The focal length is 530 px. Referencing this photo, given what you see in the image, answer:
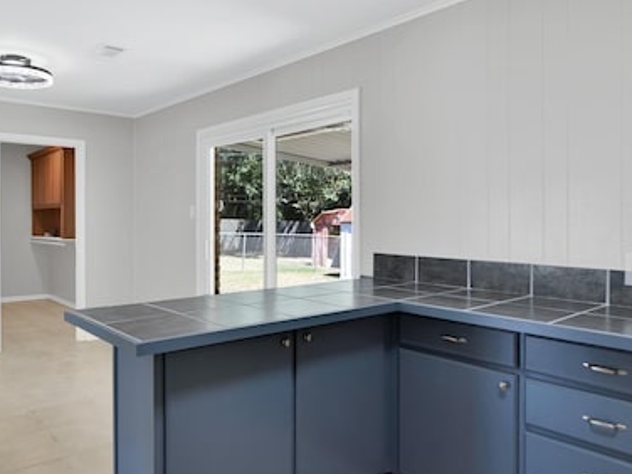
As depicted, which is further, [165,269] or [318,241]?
[165,269]

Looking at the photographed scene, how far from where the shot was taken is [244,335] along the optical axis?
177 cm

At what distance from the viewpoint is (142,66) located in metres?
3.82

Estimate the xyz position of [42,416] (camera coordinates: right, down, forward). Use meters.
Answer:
(-1.77, 1.16, 3.26)

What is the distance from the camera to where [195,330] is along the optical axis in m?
1.69

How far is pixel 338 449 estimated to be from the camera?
2.29m

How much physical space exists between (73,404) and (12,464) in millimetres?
895

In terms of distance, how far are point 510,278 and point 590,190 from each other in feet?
1.74

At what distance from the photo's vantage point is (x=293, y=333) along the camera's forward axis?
6.84 feet

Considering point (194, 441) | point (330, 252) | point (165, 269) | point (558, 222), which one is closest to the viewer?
point (194, 441)

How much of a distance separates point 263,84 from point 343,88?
89 cm

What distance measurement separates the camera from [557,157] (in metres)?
2.50

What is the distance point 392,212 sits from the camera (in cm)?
313

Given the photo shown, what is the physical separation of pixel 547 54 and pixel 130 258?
4542mm

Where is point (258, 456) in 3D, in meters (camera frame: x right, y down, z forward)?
(-0.22, 0.81, 1.96)

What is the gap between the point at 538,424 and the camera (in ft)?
6.73

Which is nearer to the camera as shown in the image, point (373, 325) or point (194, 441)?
point (194, 441)

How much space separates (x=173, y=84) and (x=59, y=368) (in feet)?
8.62

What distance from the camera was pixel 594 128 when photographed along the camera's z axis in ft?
7.84

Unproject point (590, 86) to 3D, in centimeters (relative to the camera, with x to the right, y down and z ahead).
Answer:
(117, -65, 240)

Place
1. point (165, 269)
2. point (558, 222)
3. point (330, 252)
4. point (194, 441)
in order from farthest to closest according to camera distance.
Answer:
point (165, 269) → point (330, 252) → point (558, 222) → point (194, 441)

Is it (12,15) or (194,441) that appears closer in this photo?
(194,441)

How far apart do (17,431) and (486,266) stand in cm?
284
